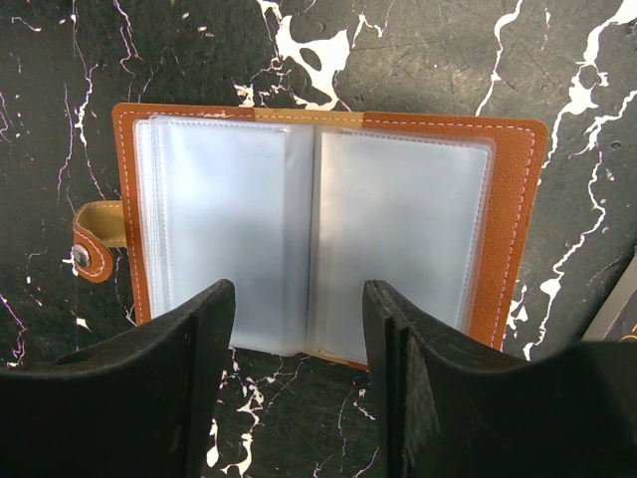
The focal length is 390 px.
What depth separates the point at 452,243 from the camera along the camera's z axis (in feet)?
0.43

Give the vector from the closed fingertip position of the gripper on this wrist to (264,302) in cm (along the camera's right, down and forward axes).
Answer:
(-1.3, 0.6, 0.4)

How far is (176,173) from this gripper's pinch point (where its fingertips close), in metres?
0.06

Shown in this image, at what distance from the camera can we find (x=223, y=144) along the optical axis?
137mm

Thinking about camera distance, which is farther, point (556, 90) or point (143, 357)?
point (556, 90)

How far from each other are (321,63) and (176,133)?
5.9 centimetres

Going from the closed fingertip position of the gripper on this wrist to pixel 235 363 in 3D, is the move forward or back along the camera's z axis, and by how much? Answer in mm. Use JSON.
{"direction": "forward", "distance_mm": 41}

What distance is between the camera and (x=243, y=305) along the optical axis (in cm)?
15.6

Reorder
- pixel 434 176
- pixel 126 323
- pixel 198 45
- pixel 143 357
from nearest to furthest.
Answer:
1. pixel 143 357
2. pixel 434 176
3. pixel 198 45
4. pixel 126 323

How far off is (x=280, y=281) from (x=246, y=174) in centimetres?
4.1

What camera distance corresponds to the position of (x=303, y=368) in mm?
185

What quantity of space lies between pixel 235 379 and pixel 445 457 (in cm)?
14.3

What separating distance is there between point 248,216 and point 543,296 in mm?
119

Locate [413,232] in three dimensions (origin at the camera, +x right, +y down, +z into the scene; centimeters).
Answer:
(3.2, -0.3, 13.4)

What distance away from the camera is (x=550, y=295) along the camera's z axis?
0.15 m

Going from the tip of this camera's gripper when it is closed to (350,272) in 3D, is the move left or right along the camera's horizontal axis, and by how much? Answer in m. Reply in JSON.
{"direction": "right", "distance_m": 0.020}

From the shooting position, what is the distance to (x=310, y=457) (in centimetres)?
20.1

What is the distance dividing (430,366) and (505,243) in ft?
0.24

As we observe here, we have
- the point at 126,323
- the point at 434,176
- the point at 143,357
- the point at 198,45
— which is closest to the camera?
the point at 143,357

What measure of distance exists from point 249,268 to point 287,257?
1.6cm

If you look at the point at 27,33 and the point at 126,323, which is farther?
the point at 126,323

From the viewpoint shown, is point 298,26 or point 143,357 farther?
point 298,26

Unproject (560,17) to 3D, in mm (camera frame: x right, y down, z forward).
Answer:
(78, -73, 125)

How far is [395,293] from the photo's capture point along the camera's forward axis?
0.12 metres

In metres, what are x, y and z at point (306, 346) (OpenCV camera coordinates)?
(-0.006, 0.044, 0.168)

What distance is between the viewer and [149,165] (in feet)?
0.50

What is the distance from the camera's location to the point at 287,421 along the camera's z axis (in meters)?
0.20
